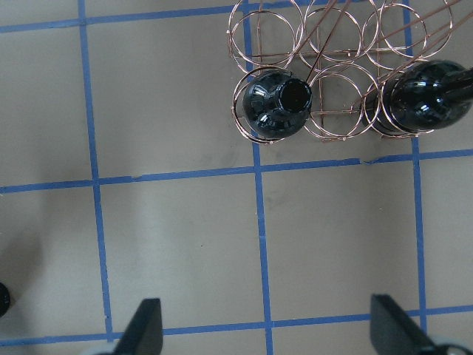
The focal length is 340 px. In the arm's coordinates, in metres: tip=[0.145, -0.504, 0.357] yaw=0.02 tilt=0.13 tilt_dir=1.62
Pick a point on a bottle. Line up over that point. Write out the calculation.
Bottle: at (276, 97)
Where the gripper would land: (248, 219)
Gap right in the picture ~ 0.019 m
Gap up in the picture ~ 0.121 m
Picture right, in the arm's axes = (cos(yaw), sin(yaw)) = (cos(0.02), sin(0.02)) = (1.000, 0.020)
Picture up, in the arm's axes = (-sin(yaw), cos(yaw)) = (-0.020, 1.000)
Move = gap right * picture right + gap up * picture up = 0.019 * (1.000, 0.020) + 0.121 * (-0.020, 1.000) = (0.017, 0.121) m
Target = tip + move = (0.145, -0.504) + (0.017, 0.121) = (0.162, -0.383) m
Length of the move = sqrt(0.017**2 + 0.121**2) = 0.122 m
Lined up already (within 0.02 m)? 0.122 >= 0.02, so no
